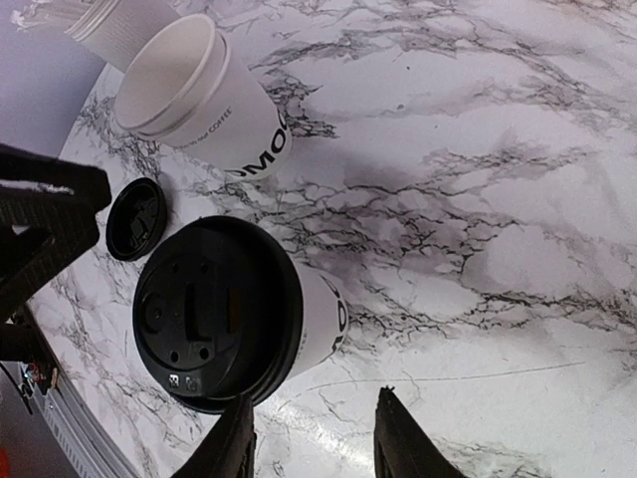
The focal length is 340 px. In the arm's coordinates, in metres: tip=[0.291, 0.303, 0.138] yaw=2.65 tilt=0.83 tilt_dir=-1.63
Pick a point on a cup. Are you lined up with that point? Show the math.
Cup: at (189, 97)
Going straight down, the gripper lands at: (395, 366)
Error right in the picture ≈ -0.076 m
Error up in the picture ≈ 0.144 m
Picture right, in the arm's axes = (cos(yaw), sin(yaw)) = (cos(2.65), sin(2.65)) = (-0.882, 0.472)
Picture up, in the arm's axes = (-sin(yaw), cos(yaw)) = (-0.472, -0.882)
Move = error right * picture right + error up * picture up = -0.076 * (-0.882, 0.472) + 0.144 * (-0.472, -0.882) = (-0.001, -0.163) m
Target = tip + move = (0.291, 0.303) + (-0.001, -0.163) = (0.290, 0.140) m
Length of the move = sqrt((-0.001)^2 + (-0.163)^2) = 0.163 m
Lined up (within 0.02 m)? 0.163 >= 0.02, so no
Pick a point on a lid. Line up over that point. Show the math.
Lid: at (137, 218)
Going straight down, the gripper lands at: (395, 366)
Error right in the picture ≈ -0.262 m
Error up in the picture ≈ 0.139 m
Picture right, in the arm's axes = (cos(yaw), sin(yaw)) = (cos(2.65), sin(2.65)) = (-0.882, 0.472)
Picture up, in the arm's axes = (-sin(yaw), cos(yaw)) = (-0.472, -0.882)
Move = error right * picture right + error up * picture up = -0.262 * (-0.882, 0.472) + 0.139 * (-0.472, -0.882) = (0.165, -0.246) m
Target = tip + move = (0.291, 0.303) + (0.165, -0.246) = (0.456, 0.057) m
Length of the move = sqrt(0.165^2 + (-0.246)^2) = 0.296 m
Lined up to begin with (within 0.02 m)? 0.296 >= 0.02, so no
